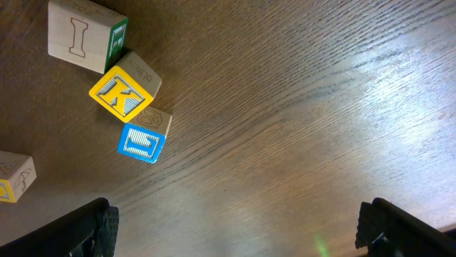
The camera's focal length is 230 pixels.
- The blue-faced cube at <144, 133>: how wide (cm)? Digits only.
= 2.9
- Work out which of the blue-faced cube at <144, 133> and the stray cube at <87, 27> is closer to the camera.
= stray cube
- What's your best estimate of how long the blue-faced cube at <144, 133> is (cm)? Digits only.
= 4.1
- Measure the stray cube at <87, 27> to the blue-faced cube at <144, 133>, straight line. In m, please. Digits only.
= 0.073
